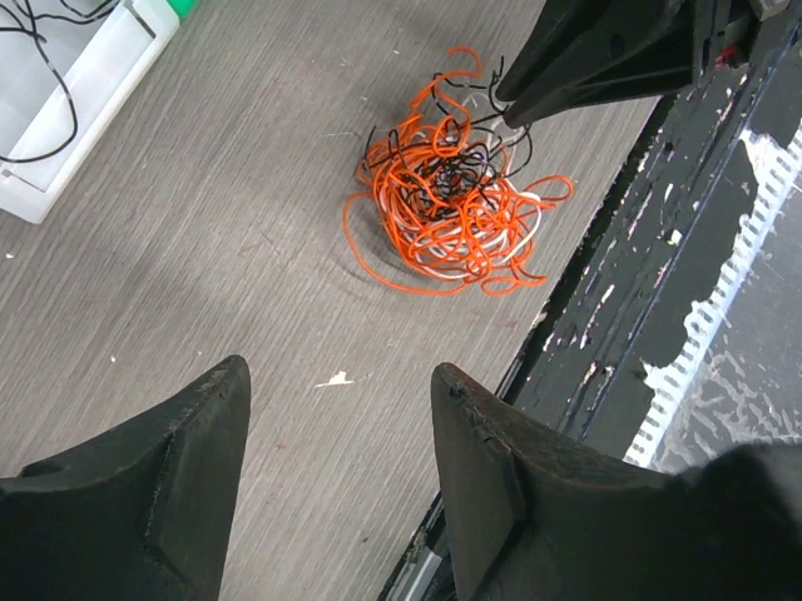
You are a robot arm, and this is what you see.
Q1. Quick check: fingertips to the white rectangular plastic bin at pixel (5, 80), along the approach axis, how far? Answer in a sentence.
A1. The approach depth from the fingertips to the white rectangular plastic bin at pixel (5, 80) is about 17.2 centimetres.

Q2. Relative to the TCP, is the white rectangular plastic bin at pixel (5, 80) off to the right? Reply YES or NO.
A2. NO.

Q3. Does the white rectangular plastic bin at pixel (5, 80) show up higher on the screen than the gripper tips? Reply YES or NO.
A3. YES.

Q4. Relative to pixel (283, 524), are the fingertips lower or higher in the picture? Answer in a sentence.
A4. In the picture, the fingertips appear higher than pixel (283, 524).

